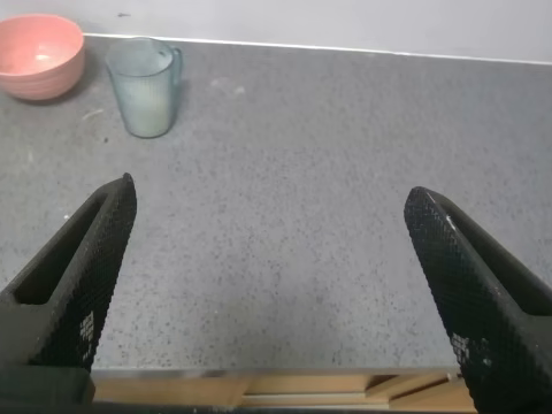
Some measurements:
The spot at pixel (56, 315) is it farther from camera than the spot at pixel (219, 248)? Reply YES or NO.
NO.
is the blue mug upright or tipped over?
upright
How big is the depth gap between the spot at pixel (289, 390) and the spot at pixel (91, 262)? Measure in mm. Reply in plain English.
Taking the spot at pixel (91, 262) as the reference, the spot at pixel (289, 390) is farther away by 299 mm.
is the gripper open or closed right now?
The gripper is open, with its two fingers wide apart.
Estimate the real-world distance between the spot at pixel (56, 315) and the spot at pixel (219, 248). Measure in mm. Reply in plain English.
The direct distance between the spot at pixel (56, 315) and the spot at pixel (219, 248) works out to 366 mm.
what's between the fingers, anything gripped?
nothing, it's empty
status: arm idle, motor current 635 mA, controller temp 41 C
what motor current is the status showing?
The motor current is 635 mA.
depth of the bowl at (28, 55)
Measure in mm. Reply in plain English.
From where the picture was taken, the bowl at (28, 55) is about 528 mm away.
